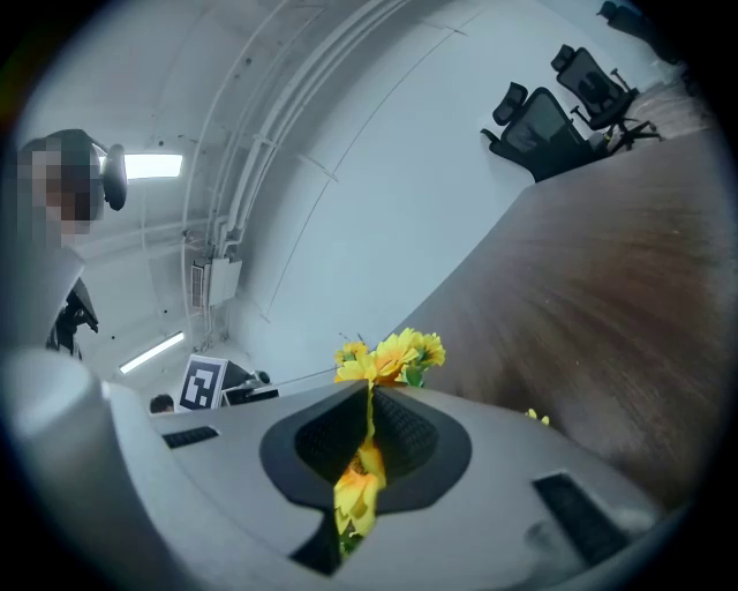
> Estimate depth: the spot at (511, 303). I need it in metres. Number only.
0.24
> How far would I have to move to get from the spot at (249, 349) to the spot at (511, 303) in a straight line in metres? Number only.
4.62
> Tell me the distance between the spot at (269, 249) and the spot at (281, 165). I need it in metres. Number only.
1.15
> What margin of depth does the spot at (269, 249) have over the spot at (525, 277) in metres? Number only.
2.01
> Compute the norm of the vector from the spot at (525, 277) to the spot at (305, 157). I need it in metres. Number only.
2.30
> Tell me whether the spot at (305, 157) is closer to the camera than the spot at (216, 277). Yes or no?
Yes.
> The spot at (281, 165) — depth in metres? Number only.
1.76
